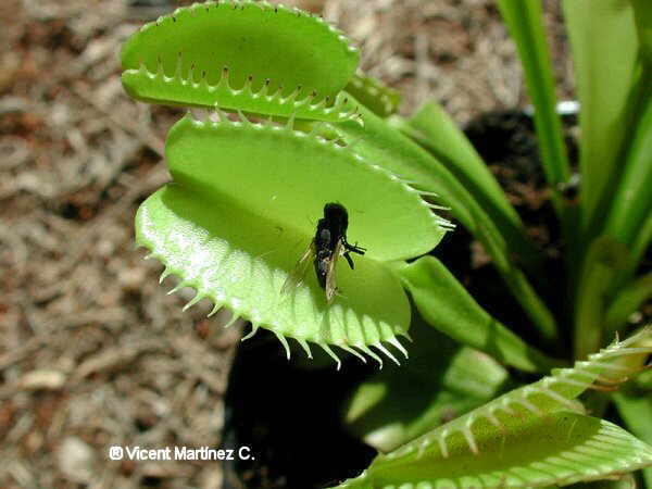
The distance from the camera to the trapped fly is 8.9 centimetres.
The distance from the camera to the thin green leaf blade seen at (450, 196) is 10.8 centimetres.
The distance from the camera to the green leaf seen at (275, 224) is 9.4 centimetres.
